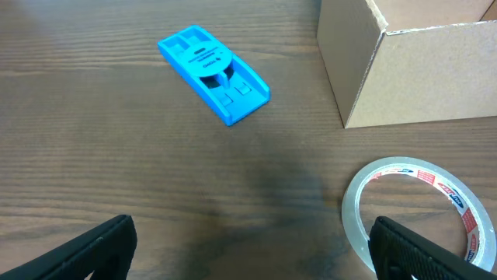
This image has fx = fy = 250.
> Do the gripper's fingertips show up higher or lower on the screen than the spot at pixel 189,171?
lower
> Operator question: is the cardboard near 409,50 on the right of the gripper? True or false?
true
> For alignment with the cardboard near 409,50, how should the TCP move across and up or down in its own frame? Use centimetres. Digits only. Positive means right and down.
10.0, -5.4
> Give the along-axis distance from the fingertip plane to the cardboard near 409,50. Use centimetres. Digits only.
9.5
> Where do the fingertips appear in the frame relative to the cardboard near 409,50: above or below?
below
